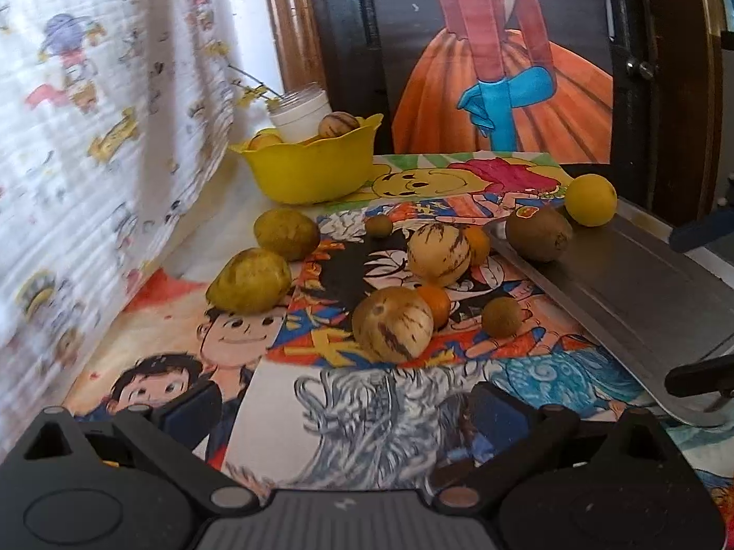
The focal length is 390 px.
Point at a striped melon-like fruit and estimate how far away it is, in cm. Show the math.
Pixel: (436, 249)
Opposite edges: (415, 232), (461, 274)
Apparent span = √((461 − 415)² + (274 − 232)²) = 62 px
Physical span ≈ 5.0 cm
Distance = focal length × physical span / apparent span = 390 × 5.0 / 62 = 31.5 cm
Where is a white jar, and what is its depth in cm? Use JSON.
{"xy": [297, 119], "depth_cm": 45.9}
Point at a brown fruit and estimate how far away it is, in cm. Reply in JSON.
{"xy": [539, 235], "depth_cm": 29.4}
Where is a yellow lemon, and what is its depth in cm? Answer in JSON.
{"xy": [591, 199], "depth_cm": 32.4}
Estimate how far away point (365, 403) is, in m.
0.213
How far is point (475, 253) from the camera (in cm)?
32.0
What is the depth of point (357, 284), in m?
0.332
